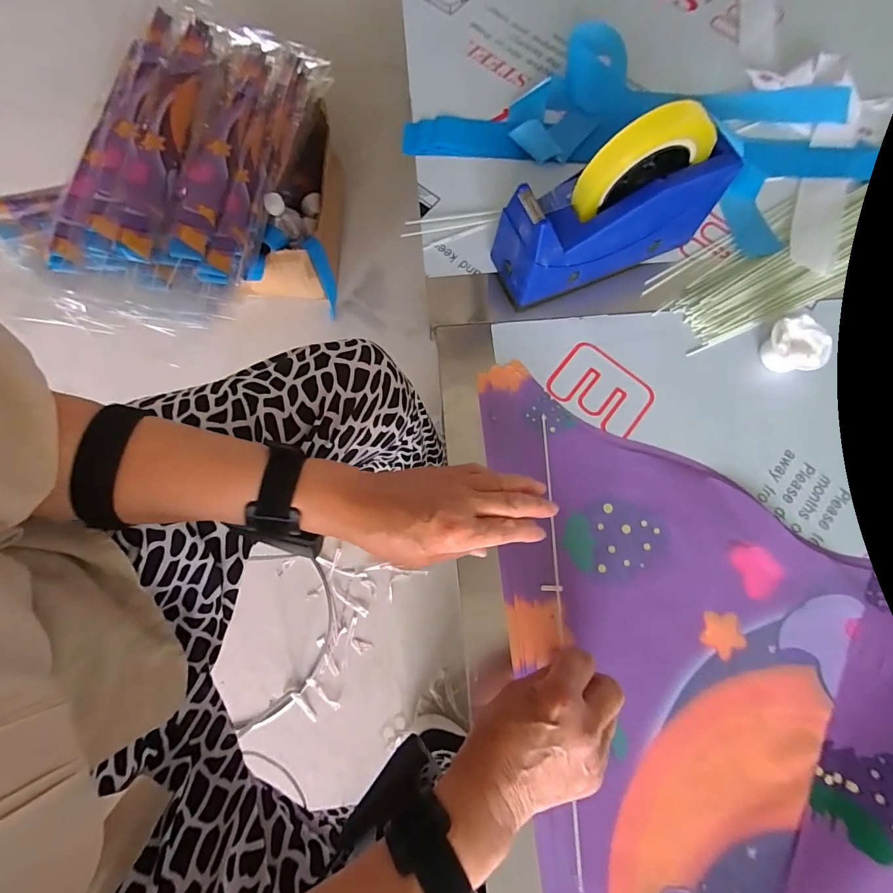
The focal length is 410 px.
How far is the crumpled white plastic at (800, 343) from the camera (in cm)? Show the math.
Edge pixels: (759, 350), (832, 350)
Real size: about 7.0 cm
Size in the image = 832 - 759 = 73 px
Depth = focal length * real size / size in the image = 410 * 7.0 / 73 = 39.3 cm
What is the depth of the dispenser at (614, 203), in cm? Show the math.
Edge pixels: (498, 275), (729, 141)
Real size: about 24.3 cm
Size in the image = sqrt((729 - 498)^2 + (275 - 141)^2) = 267 px
Depth = focal length * real size / size in the image = 410 * 24.3 / 267 = 37.3 cm
